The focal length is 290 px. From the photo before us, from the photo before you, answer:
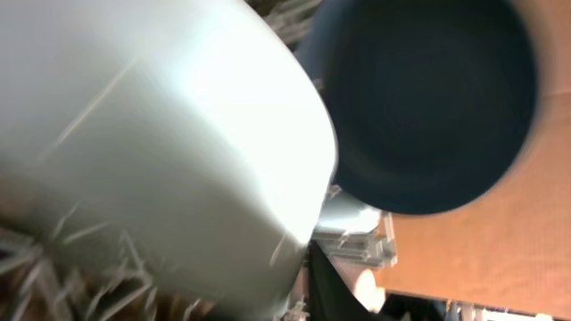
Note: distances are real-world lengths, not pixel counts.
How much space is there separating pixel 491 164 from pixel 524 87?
54 millimetres

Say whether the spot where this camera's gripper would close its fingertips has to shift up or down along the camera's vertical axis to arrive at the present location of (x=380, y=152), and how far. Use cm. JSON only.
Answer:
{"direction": "up", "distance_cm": 4.1}

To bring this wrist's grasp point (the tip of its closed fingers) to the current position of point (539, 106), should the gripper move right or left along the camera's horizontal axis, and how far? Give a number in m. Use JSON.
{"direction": "right", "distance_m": 0.161}

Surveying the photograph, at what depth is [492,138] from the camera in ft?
0.682

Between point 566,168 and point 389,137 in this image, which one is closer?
point 389,137

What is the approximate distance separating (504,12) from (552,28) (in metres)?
0.325

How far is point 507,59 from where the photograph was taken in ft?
0.643

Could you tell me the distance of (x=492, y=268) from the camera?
54.7cm

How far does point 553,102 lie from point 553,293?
0.343 metres

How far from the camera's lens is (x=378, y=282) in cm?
69.3

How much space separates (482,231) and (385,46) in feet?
1.502

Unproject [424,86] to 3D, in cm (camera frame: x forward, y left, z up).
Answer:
(24.6, -12.1, 6.2)

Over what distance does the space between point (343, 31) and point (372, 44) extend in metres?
0.029

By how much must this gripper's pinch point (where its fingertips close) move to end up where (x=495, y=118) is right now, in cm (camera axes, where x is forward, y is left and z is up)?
(11.2, -15.4, 6.4)

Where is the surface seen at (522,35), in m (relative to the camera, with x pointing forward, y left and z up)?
(0.183, -0.153, 0.079)

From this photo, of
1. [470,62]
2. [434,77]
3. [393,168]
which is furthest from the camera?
[393,168]

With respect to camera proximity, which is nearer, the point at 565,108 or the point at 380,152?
the point at 380,152

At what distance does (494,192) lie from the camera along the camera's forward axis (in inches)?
19.67

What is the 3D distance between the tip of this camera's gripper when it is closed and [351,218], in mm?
232

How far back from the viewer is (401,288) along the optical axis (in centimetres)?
66.8

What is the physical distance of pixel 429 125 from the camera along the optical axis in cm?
24.8

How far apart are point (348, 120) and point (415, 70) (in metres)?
0.075

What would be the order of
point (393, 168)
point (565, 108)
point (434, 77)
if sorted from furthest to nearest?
point (565, 108) → point (393, 168) → point (434, 77)

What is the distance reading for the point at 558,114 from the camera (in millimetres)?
424

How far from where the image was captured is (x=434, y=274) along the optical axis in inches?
24.10

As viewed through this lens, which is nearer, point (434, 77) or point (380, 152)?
point (434, 77)

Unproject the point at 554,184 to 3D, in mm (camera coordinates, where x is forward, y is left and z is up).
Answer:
(454, -430, -39)
